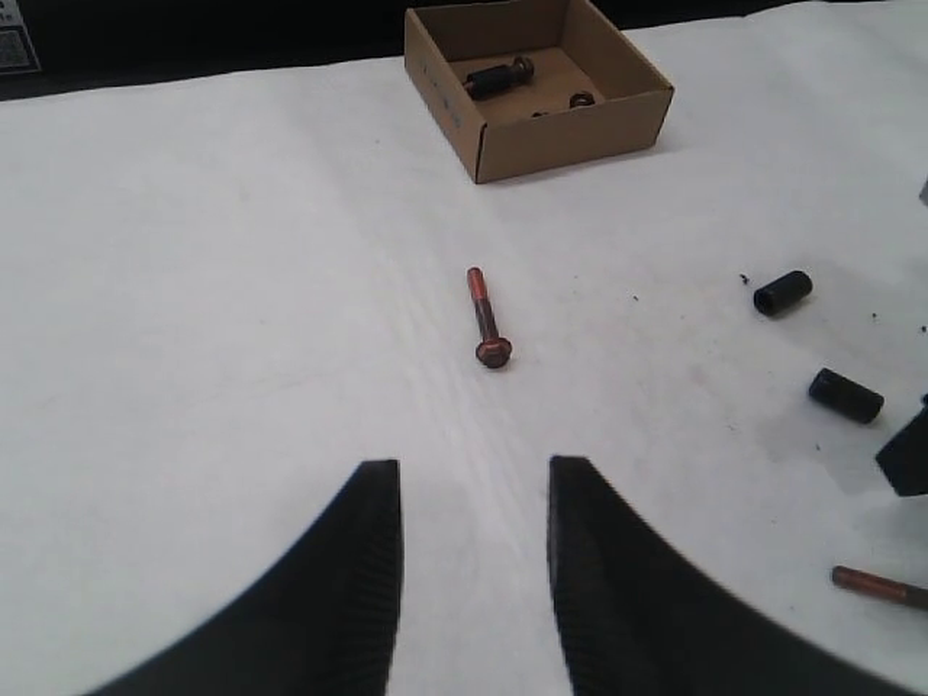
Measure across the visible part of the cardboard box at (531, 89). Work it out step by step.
Physical span ≈ 17.5 cm
Edges: (423, 98), (664, 78)
Span in pixels = √((664 − 423)² + (98 − 78)²) = 242 px
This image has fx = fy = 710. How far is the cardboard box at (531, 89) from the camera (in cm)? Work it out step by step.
Depth = focal length × physical span ÷ span in pixels = 710 × 17.5 ÷ 242 = 51.3 cm
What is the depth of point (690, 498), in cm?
35.6
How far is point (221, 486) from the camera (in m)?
0.335
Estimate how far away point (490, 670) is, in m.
0.295
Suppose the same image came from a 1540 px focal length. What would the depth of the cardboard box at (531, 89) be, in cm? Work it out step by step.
Depth = focal length × physical span ÷ span in pixels = 1540 × 17.5 ÷ 242 = 111.4 cm
